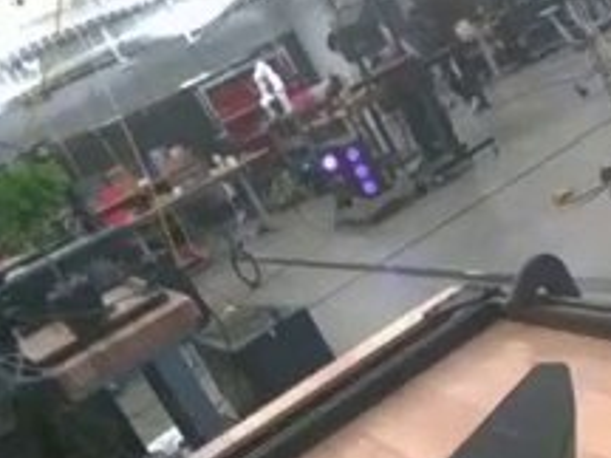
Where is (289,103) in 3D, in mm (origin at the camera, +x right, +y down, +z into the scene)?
(-55, -681, 5167)

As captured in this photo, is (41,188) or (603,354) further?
(41,188)

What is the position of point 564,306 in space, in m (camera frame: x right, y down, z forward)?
(0.208, 0.062, 0.716)

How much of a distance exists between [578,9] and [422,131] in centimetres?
108.9

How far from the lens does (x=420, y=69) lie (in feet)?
16.811

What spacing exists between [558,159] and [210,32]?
6.413 ft

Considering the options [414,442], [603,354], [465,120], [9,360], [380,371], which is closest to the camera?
[603,354]

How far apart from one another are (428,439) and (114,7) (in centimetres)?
474.7

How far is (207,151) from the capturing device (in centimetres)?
518.5

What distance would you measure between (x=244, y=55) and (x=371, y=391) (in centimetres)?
447.9

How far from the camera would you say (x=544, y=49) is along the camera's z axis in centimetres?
488.7

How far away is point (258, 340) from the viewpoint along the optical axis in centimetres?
275.1

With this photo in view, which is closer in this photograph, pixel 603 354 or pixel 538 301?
pixel 603 354

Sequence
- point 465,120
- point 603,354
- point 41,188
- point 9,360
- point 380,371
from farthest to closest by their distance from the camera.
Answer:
point 465,120, point 41,188, point 380,371, point 9,360, point 603,354

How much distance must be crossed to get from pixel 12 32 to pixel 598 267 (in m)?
3.231

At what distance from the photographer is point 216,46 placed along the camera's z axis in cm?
511.9

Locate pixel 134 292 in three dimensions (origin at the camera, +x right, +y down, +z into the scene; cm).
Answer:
(-40.5, 16.1, 245.0)

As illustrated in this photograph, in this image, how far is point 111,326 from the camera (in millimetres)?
2208

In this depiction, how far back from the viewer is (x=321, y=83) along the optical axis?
5178 millimetres

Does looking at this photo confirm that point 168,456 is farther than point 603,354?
Yes

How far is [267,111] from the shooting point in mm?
5171

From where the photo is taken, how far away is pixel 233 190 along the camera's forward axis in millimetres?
5211

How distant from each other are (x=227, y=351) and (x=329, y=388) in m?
1.932
